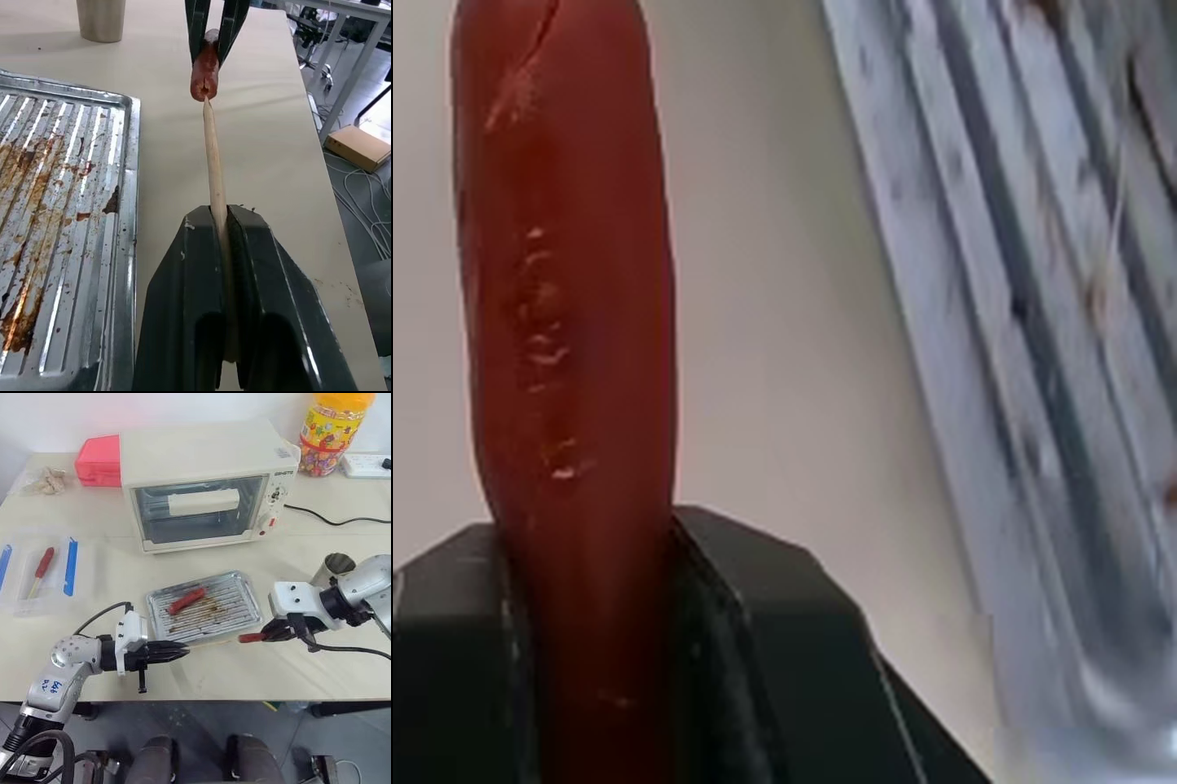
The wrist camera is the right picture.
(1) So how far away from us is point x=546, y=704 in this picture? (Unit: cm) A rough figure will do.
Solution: Approximately 8 centimeters.
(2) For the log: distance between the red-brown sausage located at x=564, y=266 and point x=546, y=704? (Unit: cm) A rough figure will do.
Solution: Around 3 centimeters, point to point.
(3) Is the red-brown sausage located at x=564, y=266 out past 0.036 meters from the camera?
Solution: yes
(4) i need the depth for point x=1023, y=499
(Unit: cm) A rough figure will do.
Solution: I'd estimate 16 centimeters.
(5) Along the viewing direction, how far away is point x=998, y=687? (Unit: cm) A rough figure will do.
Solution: Roughly 16 centimeters.
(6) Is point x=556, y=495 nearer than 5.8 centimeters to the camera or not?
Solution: no
